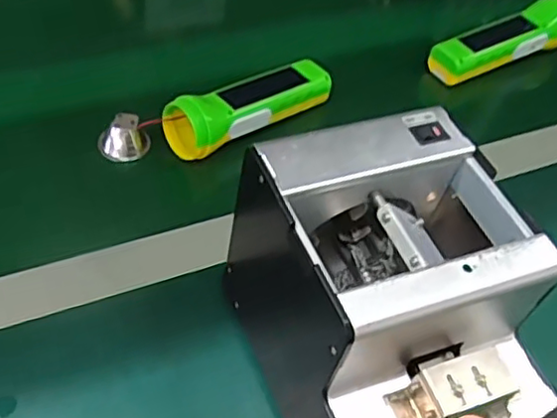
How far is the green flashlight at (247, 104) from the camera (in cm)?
57.2
